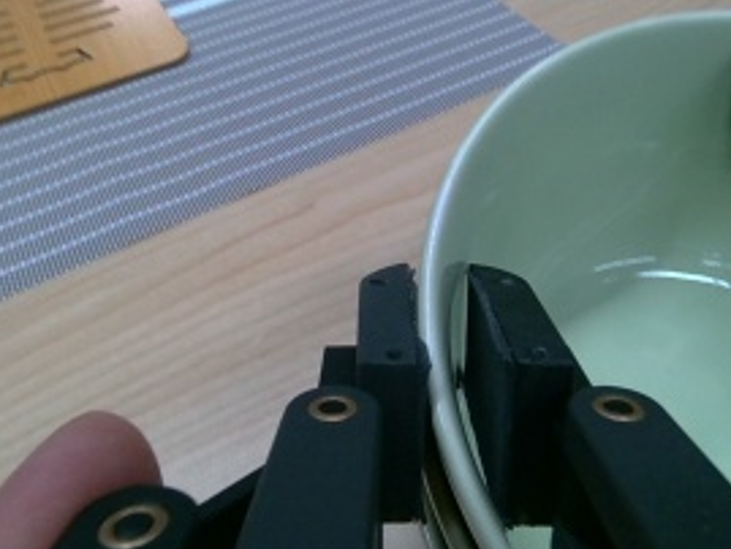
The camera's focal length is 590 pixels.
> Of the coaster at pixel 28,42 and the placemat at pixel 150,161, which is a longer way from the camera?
Farther: the coaster
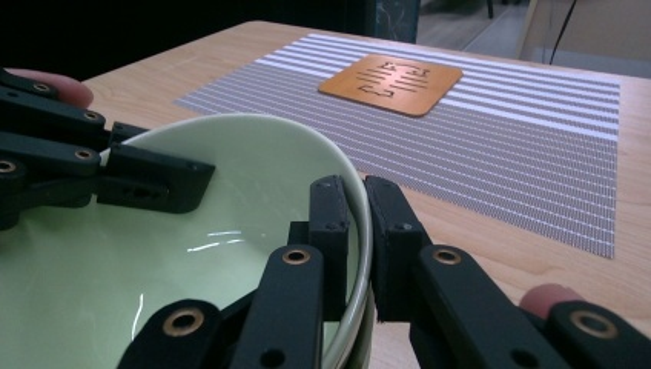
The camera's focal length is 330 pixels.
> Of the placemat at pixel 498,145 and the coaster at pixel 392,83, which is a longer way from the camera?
Farther: the coaster
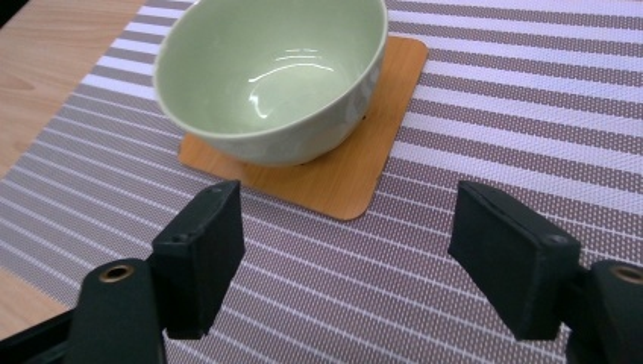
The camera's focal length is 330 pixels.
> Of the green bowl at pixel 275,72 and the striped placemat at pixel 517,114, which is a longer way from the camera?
Farther: the green bowl
